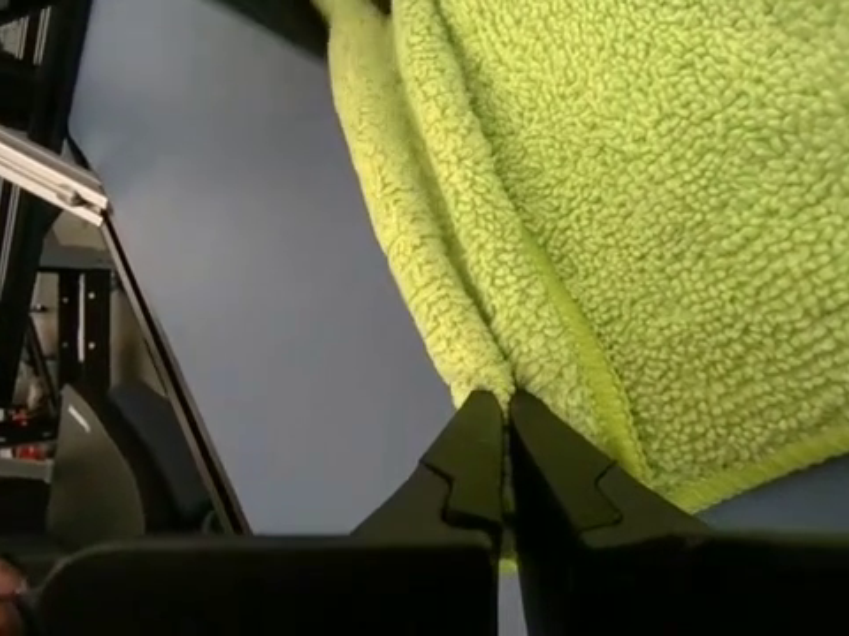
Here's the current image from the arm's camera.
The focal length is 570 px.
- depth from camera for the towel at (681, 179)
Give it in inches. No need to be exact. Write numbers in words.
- four inches
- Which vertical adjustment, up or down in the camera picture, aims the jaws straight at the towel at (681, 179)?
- up
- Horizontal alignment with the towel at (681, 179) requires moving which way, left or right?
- right
